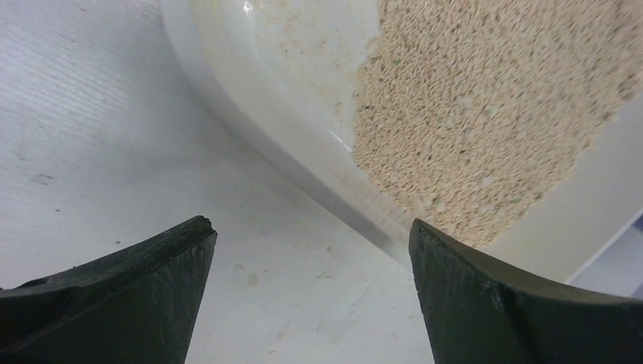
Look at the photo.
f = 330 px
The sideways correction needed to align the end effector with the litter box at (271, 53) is two centimetres to the left.
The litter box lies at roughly eighteen centimetres from the camera.
